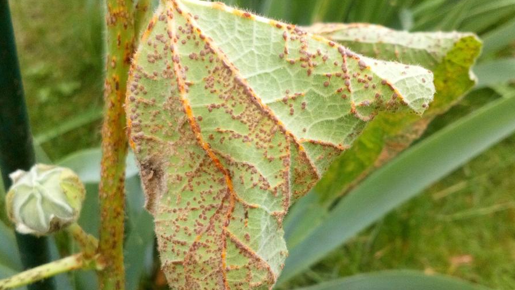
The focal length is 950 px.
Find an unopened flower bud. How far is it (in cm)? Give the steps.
Pixel: (44, 198)
Opposite edges: (7, 212), (83, 184)
Size in the image = sqrt((83 - 7)^2 + (212 - 184)^2) = 81 px
True size: about 3.0 cm
Distance from the camera = focal length * true size / size in the image = 950 * 3.0 / 81 = 35.2 cm
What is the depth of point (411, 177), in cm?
57.5
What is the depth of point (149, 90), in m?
0.291
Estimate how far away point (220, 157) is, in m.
0.296
